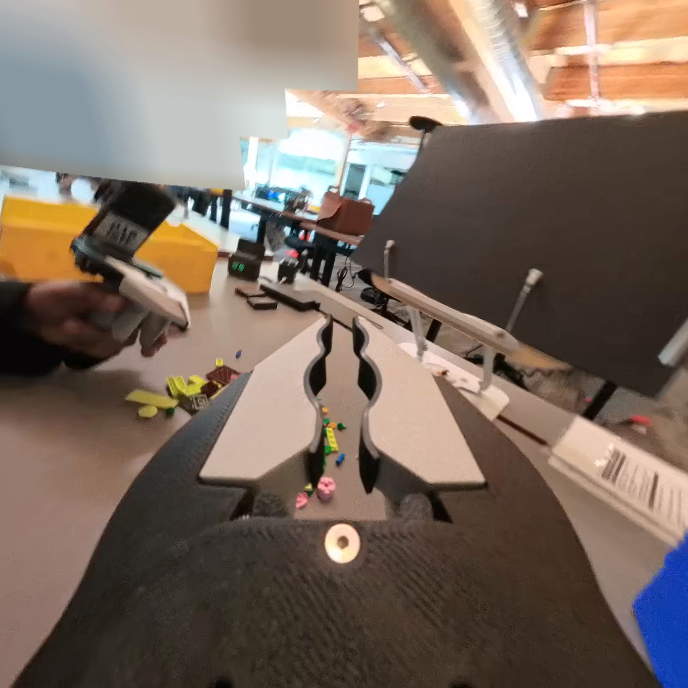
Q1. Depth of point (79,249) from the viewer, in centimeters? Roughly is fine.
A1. Roughly 25 centimeters from the viewpoint.

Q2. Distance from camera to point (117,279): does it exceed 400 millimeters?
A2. no

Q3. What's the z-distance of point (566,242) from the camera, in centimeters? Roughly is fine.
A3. Around 34 centimeters.

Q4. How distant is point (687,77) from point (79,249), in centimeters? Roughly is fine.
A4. Close to 553 centimeters.

